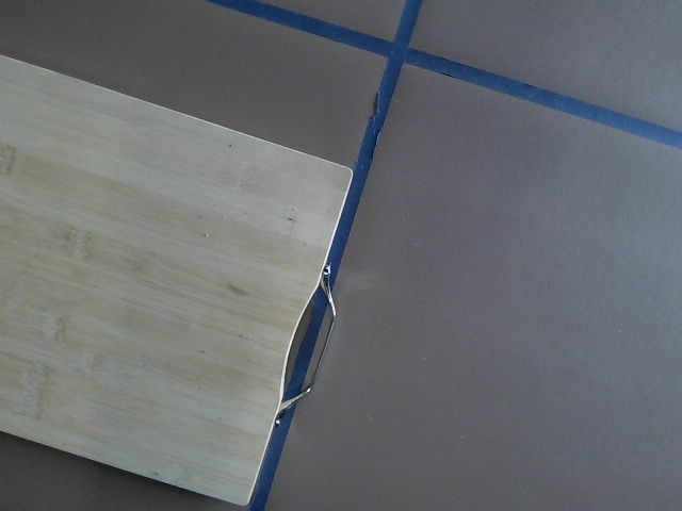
what is distance of the spot at (302, 373) to the camera
Reply in plain English.
Answer: It's 343 mm away.
Guess how far the spot at (166, 240) is from the lens. Reply in plain English.
Answer: Approximately 328 mm.
How far is it from the spot at (658, 467) over to the spot at (525, 317)? Reply in plain English.
Answer: Roughly 145 mm in a straight line.
How much distance separates the camera from the spot at (525, 317)? Reply in plain English.
Answer: I'd estimate 341 mm.
Quick one: depth of the spot at (133, 301)? Reply in plain English.
Answer: Somewhere near 330 mm.
distance camera the spot at (658, 467)
Reply in plain English.
Answer: The depth is 347 mm.
How distant is the spot at (166, 240) from the spot at (653, 452)? Reply in plain English.
Answer: roughly 370 mm
Give me the direct distance from the spot at (631, 443) to the spot at (133, 301). Reply in plain English.
Answer: Roughly 359 mm.
